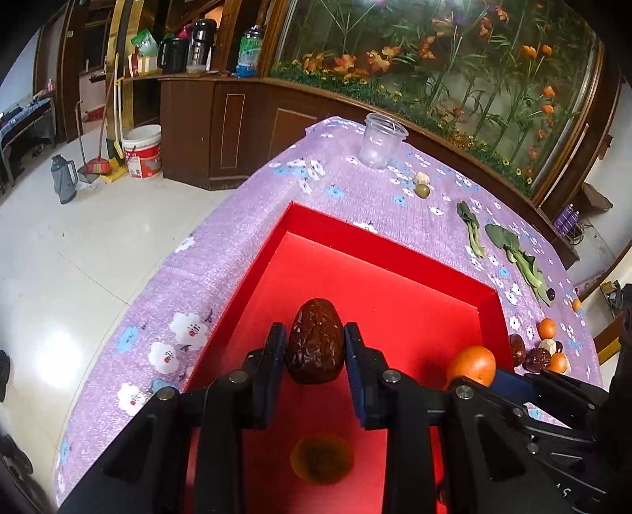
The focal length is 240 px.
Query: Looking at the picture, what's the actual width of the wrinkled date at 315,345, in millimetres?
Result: 26 millimetres.
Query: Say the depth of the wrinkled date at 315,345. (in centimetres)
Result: 10.0 centimetres.
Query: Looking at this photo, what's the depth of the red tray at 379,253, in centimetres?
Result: 21.6 centimetres.
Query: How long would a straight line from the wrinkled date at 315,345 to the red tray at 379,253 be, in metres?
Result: 0.138 metres.
